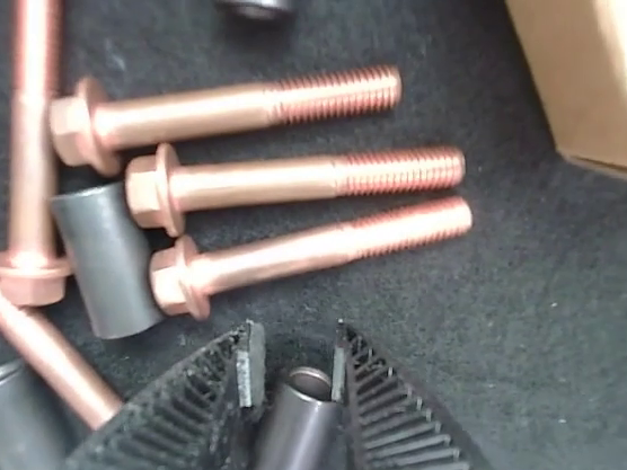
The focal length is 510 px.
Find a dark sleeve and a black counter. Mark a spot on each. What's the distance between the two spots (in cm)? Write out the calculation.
Dark sleeve: pixel (289, 444), depth ≈ 13.4 cm
Black counter: pixel (506, 337), depth ≈ 13.9 cm
Difference in the image plane ≈ 6.5 cm
Depth difference = 13.9 − 13.4 = 0.5 cm
Distance = √(difference in the image plane² + depth difference²) = √(6.5² + 0.5²) = 6.5 cm
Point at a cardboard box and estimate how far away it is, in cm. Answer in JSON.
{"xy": [586, 78], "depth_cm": 10.1}
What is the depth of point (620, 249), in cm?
13.0
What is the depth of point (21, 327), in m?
0.136
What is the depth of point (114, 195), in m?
0.125
